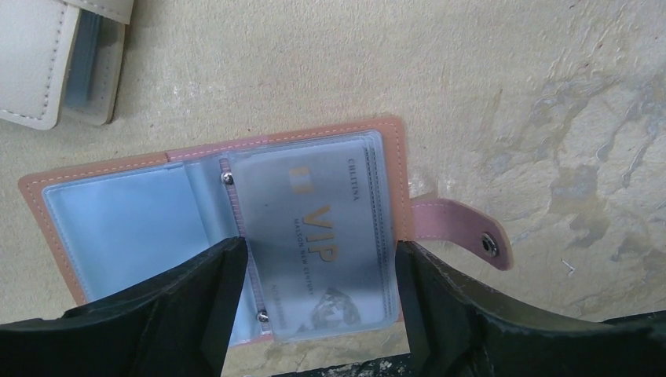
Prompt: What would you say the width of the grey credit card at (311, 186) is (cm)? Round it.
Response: 6

